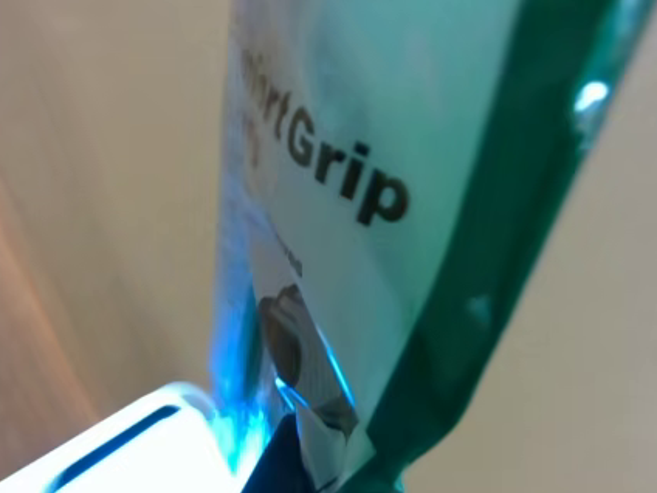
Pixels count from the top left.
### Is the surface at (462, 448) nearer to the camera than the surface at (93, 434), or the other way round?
surface at (93, 434)

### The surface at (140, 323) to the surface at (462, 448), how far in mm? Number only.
209

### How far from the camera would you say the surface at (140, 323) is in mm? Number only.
314

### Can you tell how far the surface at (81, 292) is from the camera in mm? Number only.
318

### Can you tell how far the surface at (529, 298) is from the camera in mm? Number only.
277

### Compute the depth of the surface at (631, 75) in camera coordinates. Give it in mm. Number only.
264

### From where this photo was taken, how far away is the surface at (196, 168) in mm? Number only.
302

